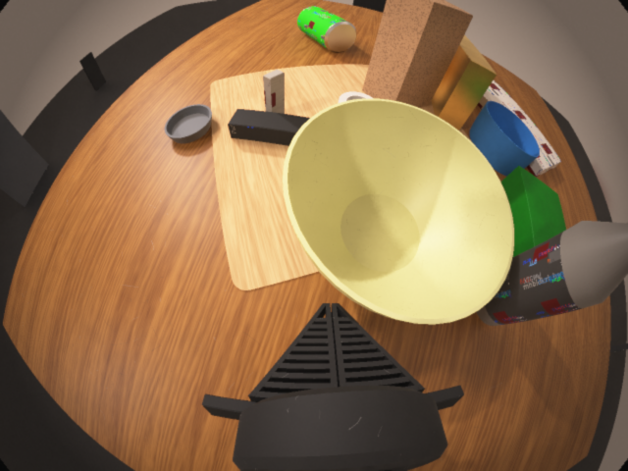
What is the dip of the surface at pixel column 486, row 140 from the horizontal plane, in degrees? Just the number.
87

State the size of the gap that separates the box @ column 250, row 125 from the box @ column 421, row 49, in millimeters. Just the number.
101

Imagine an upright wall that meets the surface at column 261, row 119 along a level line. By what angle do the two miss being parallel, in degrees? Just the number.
90

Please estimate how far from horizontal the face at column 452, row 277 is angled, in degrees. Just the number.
58

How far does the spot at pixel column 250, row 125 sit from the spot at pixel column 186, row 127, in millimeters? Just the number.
92

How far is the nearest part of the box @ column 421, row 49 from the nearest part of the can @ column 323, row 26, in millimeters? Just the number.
121

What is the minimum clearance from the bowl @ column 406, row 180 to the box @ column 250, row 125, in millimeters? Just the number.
39

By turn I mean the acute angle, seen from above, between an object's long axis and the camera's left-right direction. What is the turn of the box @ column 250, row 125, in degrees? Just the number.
11

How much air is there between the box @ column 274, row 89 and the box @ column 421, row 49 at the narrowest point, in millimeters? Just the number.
126

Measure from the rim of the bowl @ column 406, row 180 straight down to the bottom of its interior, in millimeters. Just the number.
75

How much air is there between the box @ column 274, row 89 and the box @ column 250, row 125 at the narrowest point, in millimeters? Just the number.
6

